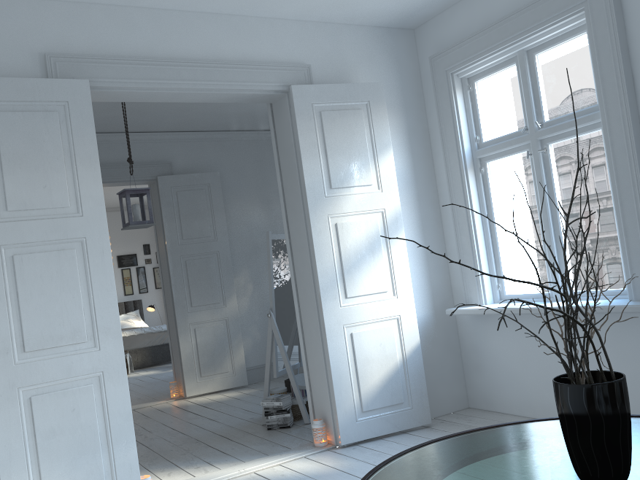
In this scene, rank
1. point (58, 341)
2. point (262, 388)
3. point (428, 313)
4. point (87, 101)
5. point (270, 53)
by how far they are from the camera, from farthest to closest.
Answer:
point (262, 388) > point (428, 313) > point (270, 53) > point (87, 101) > point (58, 341)

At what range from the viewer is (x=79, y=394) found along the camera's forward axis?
3315 millimetres

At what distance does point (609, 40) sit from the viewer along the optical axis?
3.45 metres

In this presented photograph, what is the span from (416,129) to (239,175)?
3037 mm

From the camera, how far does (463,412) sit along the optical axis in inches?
181

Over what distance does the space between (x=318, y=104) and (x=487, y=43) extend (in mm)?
1138

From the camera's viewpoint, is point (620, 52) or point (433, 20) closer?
point (620, 52)

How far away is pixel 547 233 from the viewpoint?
4.02 m

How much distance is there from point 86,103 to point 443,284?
8.88 feet

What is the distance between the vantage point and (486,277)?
4436mm

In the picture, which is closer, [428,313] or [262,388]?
[428,313]

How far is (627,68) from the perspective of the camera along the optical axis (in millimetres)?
3413

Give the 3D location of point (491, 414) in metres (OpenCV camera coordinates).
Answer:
(1.17, 1.20, 4.43)

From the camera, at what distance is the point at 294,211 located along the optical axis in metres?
4.31

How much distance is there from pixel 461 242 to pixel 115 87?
2.48 meters

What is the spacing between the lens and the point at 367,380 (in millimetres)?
4184

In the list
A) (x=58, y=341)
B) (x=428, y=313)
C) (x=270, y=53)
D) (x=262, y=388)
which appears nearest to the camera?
(x=58, y=341)

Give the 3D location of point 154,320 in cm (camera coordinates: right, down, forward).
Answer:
(-316, 154, 1224)

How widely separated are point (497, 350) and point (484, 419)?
47 cm

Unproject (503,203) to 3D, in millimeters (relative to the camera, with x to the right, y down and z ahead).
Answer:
(1230, -241, 4367)

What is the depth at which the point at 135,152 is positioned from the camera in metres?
6.75

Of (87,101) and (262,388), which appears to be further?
(262,388)

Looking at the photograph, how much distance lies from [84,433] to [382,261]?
2.10 m
